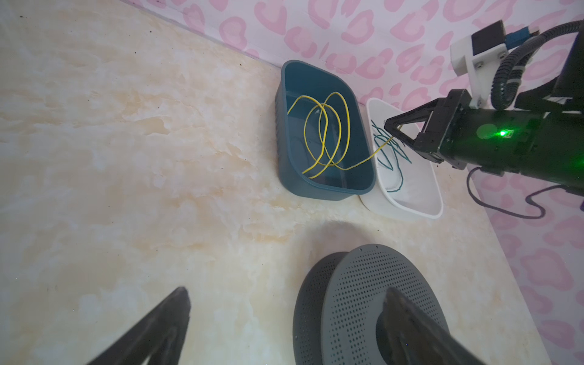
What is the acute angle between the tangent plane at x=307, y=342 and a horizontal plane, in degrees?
72°
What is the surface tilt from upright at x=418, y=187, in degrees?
6°
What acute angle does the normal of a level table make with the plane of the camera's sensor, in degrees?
53°
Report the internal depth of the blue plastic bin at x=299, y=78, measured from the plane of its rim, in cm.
6.4 cm
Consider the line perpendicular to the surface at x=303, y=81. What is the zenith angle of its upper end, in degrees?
82°
